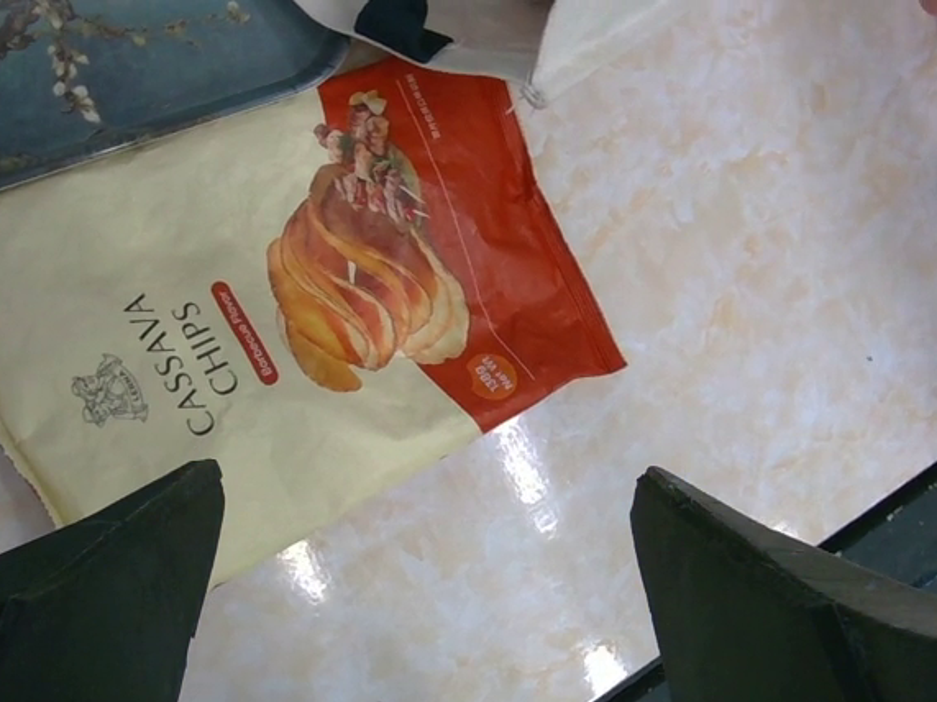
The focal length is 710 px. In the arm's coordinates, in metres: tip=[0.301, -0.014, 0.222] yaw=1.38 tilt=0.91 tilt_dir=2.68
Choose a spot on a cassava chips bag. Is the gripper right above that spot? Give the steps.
Cassava chips bag: pixel (279, 296)
Spot straight below the gripper: (292, 436)
Error right in the picture ≈ -0.004 m
Error up in the picture ≈ 0.062 m
Picture right, in the arm's axes = (cos(yaw), sin(yaw)) = (cos(1.38), sin(1.38)) = (0.190, 0.982)
Picture up, in the arm's axes = (-sin(yaw), cos(yaw)) = (-0.982, 0.190)
Move = error right · picture right + error up · picture up = -0.004 · (0.190, 0.982) + 0.062 · (-0.982, 0.190) = (-0.062, 0.008) m
Target = tip + move = (0.301, -0.014) + (-0.062, 0.008) = (0.239, -0.006) m
Length of the move = √((-0.062)² + 0.008²) = 0.063 m
Lined up (within 0.02 m)? 0.063 ≥ 0.02, so no
